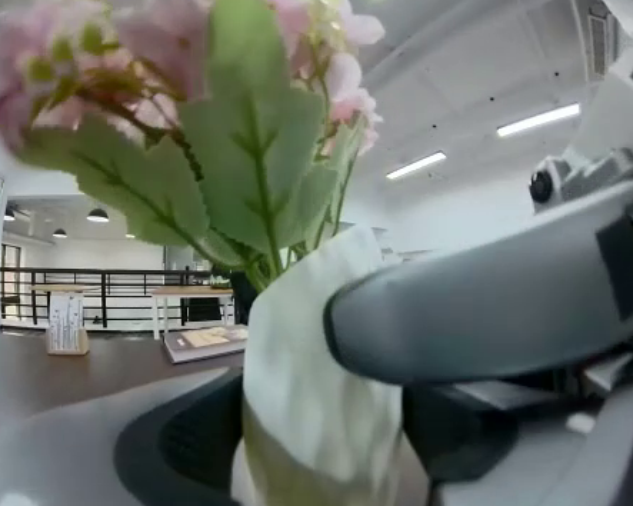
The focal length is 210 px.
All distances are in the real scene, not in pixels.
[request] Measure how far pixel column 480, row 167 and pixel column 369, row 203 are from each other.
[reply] 8 ft.
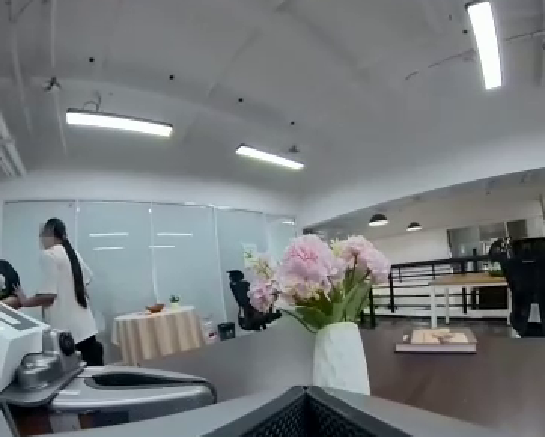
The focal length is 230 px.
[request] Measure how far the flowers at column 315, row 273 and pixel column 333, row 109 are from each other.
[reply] 13 ft.
